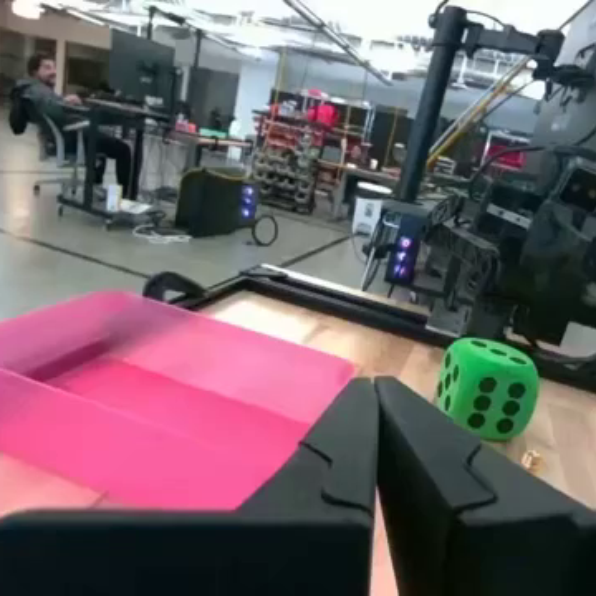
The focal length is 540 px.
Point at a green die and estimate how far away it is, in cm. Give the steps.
Pixel: (489, 378)
Opposite edges: (439, 379), (534, 399)
Size in pixels = √((534 − 439)² + (399 − 379)²) = 97 px
True size ≈ 9.4 cm
Depth = focal length × true size ÷ size in pixels = 540 × 9.4 ÷ 97 = 52.3 cm
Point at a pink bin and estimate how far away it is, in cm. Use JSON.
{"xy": [139, 396], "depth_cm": 46.5}
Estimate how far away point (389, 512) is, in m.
0.087
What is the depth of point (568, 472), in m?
0.493
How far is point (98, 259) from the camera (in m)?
3.542
